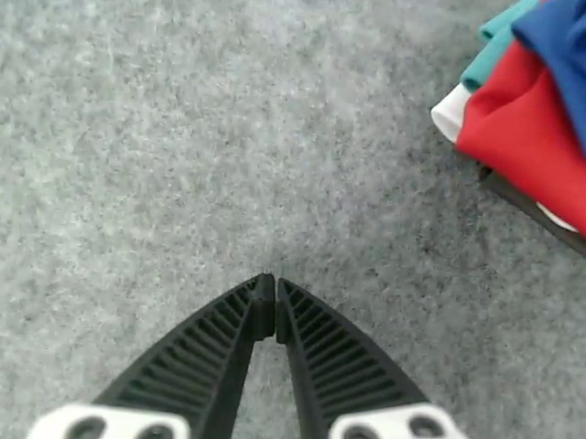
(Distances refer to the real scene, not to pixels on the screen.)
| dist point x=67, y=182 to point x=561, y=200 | 14.5 cm |
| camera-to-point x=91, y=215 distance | 13.8 cm |
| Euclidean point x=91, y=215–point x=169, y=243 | 2.8 cm |
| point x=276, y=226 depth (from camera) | 14.0 cm |
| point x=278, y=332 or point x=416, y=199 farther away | Point x=416, y=199 |
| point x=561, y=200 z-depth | 9.7 cm |
